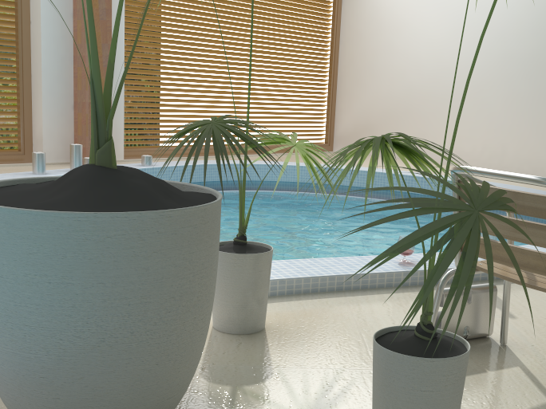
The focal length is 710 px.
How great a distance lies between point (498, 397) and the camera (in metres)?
2.24

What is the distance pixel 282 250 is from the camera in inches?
213

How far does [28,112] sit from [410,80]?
562 cm

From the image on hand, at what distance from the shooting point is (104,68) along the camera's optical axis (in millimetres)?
8024

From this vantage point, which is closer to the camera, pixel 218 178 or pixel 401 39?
pixel 218 178

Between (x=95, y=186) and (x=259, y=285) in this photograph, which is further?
(x=259, y=285)

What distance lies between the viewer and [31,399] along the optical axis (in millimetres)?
1733

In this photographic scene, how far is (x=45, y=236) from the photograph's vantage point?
160 cm

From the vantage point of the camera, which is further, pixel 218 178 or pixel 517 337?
pixel 218 178

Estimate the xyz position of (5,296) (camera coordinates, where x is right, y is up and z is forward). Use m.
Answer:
(-0.62, -0.21, 1.66)

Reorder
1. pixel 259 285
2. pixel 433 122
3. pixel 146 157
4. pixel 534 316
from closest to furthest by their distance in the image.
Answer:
1. pixel 259 285
2. pixel 534 316
3. pixel 146 157
4. pixel 433 122

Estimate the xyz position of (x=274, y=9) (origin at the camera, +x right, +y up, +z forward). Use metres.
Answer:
(0.02, 2.95, 10.84)

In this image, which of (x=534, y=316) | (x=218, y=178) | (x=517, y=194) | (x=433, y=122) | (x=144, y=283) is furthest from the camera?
(x=433, y=122)

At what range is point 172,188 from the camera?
1.98 metres

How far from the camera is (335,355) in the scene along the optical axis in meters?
2.56

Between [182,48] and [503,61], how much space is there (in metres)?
4.41

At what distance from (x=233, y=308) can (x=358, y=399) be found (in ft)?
2.31

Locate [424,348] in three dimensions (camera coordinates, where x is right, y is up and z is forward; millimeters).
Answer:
(374, -355, 1724)

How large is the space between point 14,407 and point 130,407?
11.5 inches

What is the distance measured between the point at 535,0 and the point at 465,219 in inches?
353

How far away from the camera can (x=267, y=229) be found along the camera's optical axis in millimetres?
6234

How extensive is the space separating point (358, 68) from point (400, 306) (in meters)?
8.71

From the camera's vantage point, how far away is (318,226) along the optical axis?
6.46 meters
